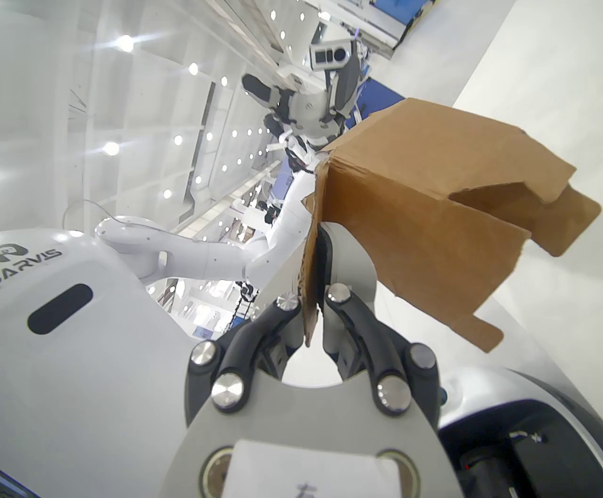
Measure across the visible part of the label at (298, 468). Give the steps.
True size ≈ 3.4 cm
Edges: (228, 468), (397, 468)
Size in the image = 397 - 228 = 169 px
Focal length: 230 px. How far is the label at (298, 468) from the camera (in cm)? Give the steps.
Distance = focal length · true size / size in the image = 230 · 3.4 / 169 = 4.6 cm
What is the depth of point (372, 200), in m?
0.12
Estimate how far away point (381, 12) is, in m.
4.19
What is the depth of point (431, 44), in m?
3.13
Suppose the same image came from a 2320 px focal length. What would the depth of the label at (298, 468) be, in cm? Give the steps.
Distance = focal length · true size / size in the image = 2320 · 3.4 / 169 = 46.7 cm
